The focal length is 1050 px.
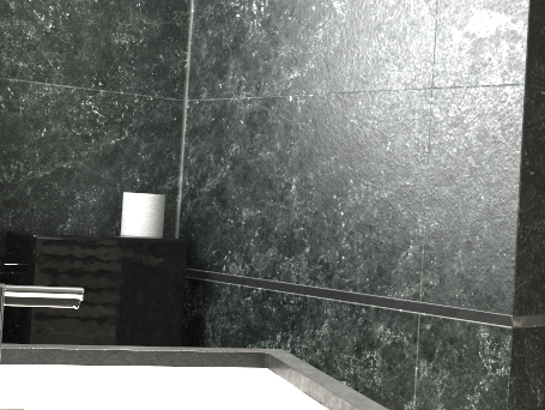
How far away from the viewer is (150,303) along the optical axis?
3.16 m

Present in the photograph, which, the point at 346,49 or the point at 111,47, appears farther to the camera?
the point at 111,47

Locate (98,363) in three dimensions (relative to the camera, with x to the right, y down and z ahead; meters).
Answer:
(-0.28, 0.26, 1.74)

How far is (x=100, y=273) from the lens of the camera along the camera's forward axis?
3.06 meters

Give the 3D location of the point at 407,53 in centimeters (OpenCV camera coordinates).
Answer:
(36, -40, 274)

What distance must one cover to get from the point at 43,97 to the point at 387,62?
42.7 inches

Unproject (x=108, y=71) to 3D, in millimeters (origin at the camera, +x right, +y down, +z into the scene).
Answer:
(-516, -422, 3315)

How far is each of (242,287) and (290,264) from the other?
0.23 meters

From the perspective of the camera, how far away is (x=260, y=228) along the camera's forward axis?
316 centimetres

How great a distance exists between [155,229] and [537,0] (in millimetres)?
1362

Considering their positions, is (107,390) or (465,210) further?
(465,210)

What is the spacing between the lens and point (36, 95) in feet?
10.5

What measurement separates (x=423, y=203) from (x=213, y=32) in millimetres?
1055

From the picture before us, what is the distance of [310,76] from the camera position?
9.91ft

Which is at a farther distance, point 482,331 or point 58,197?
point 58,197

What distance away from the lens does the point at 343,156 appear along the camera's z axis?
2.91 metres

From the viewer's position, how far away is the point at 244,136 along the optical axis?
3.23 m

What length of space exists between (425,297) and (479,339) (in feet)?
0.64

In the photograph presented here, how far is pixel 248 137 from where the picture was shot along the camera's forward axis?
322 centimetres

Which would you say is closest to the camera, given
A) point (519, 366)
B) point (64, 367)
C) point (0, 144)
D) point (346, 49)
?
point (64, 367)

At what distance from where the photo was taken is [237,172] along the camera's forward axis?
3.25 m

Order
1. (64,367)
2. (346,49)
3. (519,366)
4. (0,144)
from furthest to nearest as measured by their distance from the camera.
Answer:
(0,144)
(346,49)
(519,366)
(64,367)

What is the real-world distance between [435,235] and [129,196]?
1.02 m
